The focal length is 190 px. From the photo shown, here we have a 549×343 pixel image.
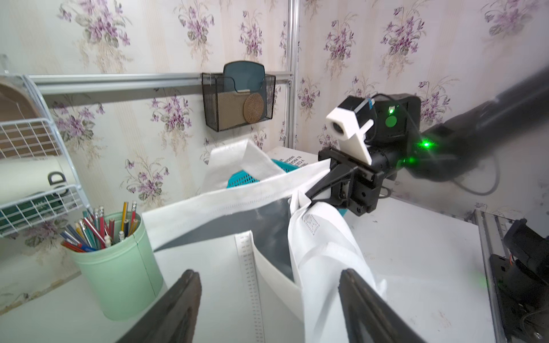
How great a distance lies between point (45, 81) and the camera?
0.341 metres

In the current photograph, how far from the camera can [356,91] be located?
768 mm

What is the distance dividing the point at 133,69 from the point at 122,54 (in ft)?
0.108

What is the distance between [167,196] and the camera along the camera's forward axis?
0.606 metres

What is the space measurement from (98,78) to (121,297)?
0.398m

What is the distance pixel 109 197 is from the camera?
0.493 meters

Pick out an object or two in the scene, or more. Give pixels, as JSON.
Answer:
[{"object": "bag", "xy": [327, 252]}]

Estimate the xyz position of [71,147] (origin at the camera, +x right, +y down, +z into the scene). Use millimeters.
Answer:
(-439, -46, 422)

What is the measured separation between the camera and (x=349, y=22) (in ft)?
2.349

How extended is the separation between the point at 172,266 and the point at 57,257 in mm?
504

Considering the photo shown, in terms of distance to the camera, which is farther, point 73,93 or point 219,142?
point 219,142

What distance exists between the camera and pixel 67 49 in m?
0.386

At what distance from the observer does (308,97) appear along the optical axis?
2.974 feet

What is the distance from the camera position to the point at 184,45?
54.6 cm

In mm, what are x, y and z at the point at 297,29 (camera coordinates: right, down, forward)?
(116, -566, 833)

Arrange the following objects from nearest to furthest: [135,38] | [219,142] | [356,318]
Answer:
[356,318]
[135,38]
[219,142]

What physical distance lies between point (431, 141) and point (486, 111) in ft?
0.236

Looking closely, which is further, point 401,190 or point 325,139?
point 325,139
